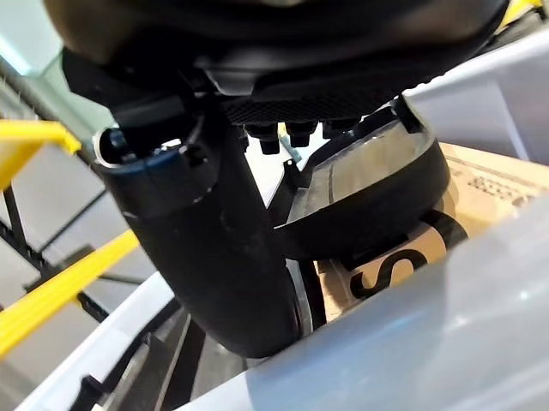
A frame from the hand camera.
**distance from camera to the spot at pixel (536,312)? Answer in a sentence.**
The estimated depth of the spot at pixel (536,312) from the camera is 7.9 cm.

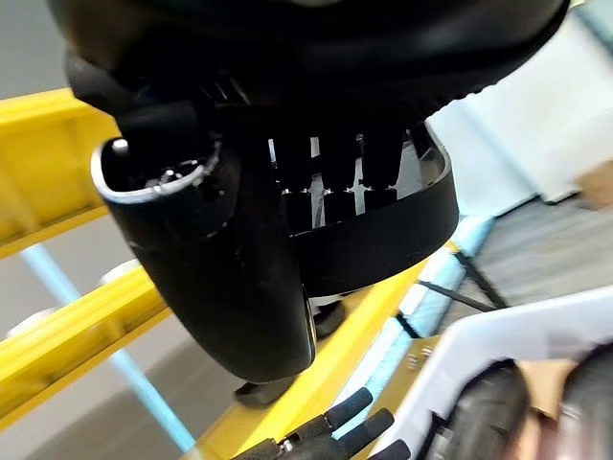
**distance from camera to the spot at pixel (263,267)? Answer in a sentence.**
The estimated depth of the spot at pixel (263,267) from the camera is 6.8 cm.

